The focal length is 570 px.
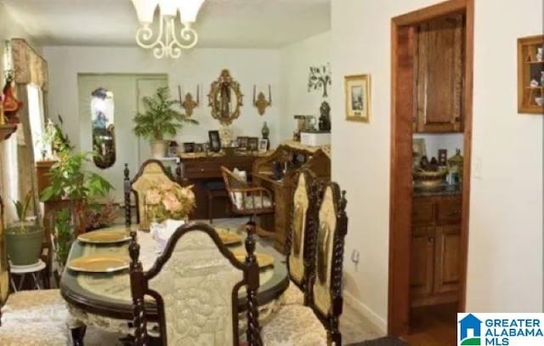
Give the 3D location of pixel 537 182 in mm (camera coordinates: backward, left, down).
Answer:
(-2477, -1159, 41)

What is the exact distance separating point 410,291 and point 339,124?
1.42 m

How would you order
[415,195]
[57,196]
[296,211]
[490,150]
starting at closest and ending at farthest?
[490,150] < [296,211] < [415,195] < [57,196]

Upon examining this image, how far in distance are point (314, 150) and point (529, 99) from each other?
141 inches

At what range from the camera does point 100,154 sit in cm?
862

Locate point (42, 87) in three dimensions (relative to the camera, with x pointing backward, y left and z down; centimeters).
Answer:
(-680, 274, -102)

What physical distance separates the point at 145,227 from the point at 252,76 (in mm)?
5295

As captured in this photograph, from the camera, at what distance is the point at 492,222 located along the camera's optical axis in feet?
9.17

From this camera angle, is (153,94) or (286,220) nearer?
(286,220)

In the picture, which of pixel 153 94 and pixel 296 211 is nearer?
pixel 296 211

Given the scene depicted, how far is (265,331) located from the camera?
2.83 m

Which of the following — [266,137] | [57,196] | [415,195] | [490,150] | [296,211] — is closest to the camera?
[490,150]

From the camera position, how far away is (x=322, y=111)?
263 inches

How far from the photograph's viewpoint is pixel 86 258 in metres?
3.07

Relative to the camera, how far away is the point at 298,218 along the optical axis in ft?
11.3

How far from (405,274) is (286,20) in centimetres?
292

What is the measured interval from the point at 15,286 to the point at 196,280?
8.51 feet

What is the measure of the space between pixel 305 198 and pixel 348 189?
118 centimetres

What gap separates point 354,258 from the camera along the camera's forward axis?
4418 millimetres

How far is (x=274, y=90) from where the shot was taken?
8766 mm

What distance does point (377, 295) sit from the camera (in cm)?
409

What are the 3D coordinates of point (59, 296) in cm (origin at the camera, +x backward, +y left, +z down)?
(-334, 125, 72)

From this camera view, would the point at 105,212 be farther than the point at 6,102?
Yes
